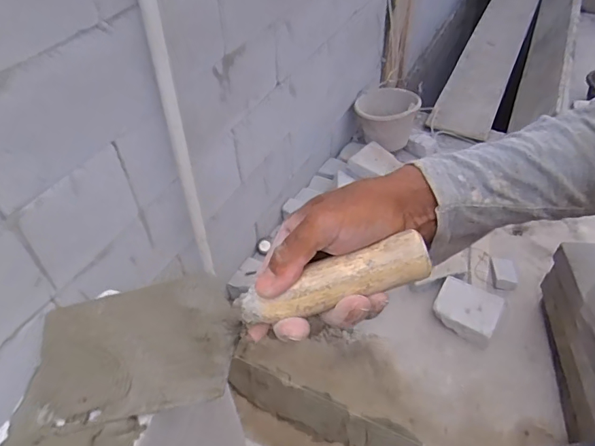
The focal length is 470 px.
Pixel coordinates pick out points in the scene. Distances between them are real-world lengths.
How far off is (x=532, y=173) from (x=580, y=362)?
3.903ft

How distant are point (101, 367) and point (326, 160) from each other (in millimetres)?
1803

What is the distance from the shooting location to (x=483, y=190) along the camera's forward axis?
0.324m

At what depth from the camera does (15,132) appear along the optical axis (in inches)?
29.44

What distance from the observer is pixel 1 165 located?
74.7 centimetres

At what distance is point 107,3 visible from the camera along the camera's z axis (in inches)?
32.00

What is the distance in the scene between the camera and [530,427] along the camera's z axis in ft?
4.315

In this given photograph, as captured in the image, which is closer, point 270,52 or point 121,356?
point 121,356

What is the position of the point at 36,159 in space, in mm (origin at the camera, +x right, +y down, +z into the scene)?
(-427, -105, 800)

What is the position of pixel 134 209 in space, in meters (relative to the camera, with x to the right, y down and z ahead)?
(-0.360, -0.031, 1.066)

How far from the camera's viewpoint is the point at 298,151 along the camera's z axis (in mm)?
1852

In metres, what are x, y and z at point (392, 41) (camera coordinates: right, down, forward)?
(0.516, -0.982, 2.495)

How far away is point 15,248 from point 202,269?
1.889 ft

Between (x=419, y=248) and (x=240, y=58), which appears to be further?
(x=240, y=58)

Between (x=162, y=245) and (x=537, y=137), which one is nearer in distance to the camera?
(x=537, y=137)

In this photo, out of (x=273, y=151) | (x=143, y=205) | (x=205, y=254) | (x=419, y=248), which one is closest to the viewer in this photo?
(x=419, y=248)

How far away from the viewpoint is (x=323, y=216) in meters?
0.283

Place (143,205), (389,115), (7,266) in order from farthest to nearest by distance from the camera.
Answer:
(389,115)
(143,205)
(7,266)

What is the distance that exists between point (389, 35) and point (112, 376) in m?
2.434

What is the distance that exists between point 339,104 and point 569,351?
1369 mm

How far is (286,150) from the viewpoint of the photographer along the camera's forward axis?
1762 mm

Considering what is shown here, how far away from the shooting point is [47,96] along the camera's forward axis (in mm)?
772

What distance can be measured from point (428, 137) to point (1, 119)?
1932mm
